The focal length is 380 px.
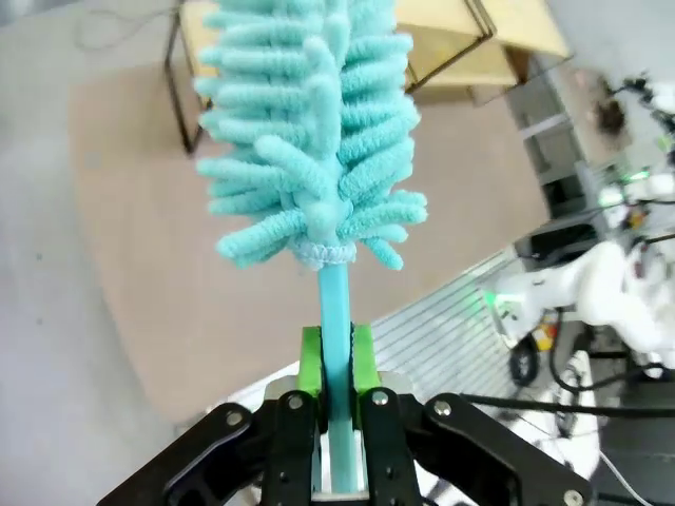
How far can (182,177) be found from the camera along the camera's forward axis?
59.9 cm

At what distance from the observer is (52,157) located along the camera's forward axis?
115.8 cm

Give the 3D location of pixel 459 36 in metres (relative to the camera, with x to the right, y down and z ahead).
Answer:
(0.177, -0.331, 0.485)

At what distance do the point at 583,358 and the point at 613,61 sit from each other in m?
2.830

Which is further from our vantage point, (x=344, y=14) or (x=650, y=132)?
(x=650, y=132)

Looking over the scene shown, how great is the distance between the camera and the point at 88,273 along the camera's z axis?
119.5cm

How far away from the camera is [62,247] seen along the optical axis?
1158mm

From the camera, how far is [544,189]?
237.3cm

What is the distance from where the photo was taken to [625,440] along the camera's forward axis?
95.23 inches

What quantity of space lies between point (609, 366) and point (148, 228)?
11.351 ft

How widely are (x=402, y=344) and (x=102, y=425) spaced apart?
1.122m

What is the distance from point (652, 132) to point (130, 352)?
3511 mm

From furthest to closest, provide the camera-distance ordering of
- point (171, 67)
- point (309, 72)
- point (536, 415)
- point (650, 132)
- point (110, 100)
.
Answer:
point (650, 132) > point (536, 415) > point (171, 67) > point (110, 100) > point (309, 72)

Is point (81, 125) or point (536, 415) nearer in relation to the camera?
point (81, 125)

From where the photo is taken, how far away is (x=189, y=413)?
0.552 meters

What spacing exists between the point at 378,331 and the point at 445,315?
0.749ft

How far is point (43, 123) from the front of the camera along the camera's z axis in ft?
3.754

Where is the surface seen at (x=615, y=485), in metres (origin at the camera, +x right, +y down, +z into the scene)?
(2.102, 1.729, 1.993)

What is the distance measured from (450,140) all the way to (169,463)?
97.2 cm

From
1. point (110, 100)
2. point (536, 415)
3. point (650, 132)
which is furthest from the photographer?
point (650, 132)

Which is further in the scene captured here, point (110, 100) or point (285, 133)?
point (110, 100)

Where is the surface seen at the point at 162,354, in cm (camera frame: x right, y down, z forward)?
(-27.9, 15.1, 54.8)

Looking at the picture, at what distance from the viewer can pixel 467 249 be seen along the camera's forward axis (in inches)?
35.32
